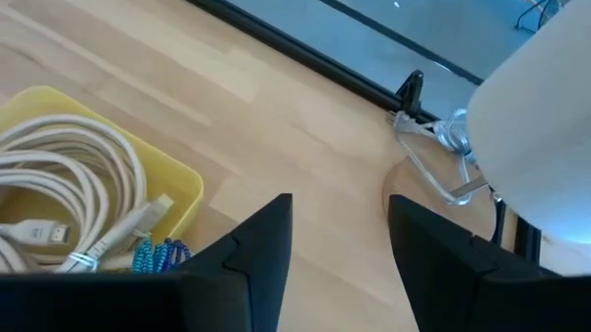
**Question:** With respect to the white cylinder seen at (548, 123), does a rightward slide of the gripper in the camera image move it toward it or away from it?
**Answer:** Toward it.

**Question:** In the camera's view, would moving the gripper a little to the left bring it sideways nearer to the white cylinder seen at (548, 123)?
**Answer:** No.

